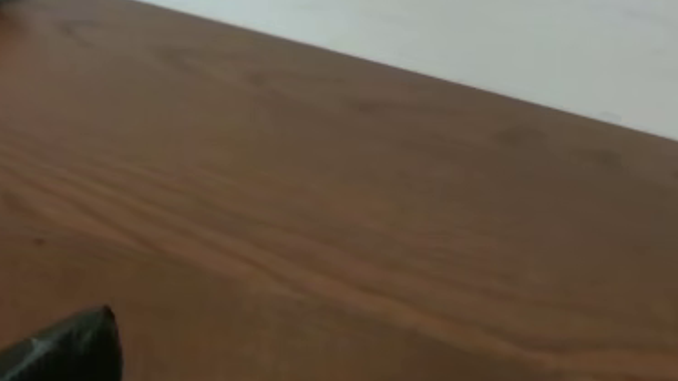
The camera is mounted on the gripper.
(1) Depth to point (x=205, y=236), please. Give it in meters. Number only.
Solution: 0.374
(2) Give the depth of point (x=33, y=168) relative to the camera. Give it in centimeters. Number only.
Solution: 41.0
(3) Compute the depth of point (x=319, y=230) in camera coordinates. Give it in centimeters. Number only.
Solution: 38.8
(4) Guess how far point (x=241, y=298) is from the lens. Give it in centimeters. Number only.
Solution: 33.6
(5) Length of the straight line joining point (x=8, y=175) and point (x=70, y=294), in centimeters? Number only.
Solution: 11.9
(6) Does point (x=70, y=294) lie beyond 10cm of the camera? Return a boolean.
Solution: True
